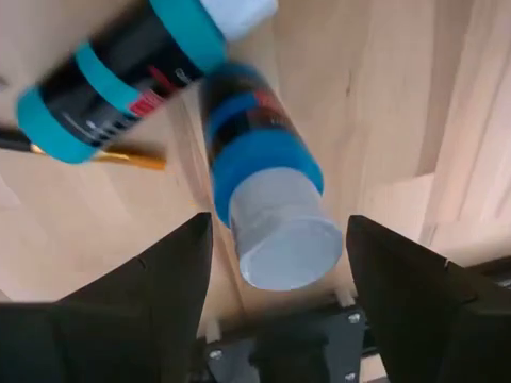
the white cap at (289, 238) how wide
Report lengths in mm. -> About 23 millimeters.
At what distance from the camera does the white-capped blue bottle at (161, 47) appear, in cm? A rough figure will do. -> About 12 centimeters.
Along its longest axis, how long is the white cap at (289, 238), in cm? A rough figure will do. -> About 3 centimeters.
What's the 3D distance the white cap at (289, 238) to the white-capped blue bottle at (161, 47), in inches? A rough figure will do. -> About 3 inches.
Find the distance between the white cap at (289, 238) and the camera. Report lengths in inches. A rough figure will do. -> About 3 inches.
